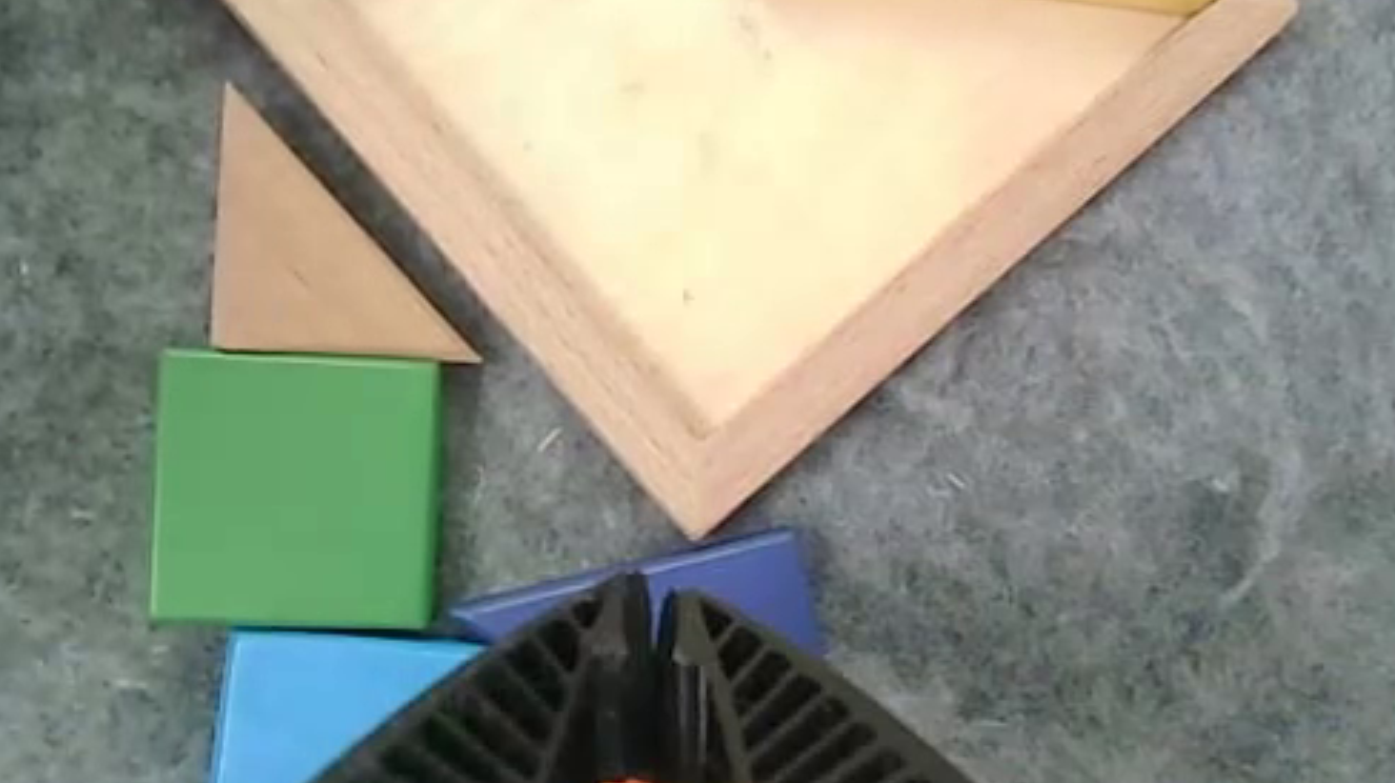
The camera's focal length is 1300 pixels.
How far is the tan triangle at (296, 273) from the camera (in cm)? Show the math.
Actual size ≈ 2.6 cm
Endpoints: (215, 347), (355, 220)
Size in pixels = √((355 − 215)² + (347 − 220)²) = 189 px
Distance = focal length × actual size / size in pixels = 1300 × 2.6 / 189 = 17.9 cm
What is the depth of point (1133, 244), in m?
0.206
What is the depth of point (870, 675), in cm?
19.6
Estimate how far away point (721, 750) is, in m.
0.109
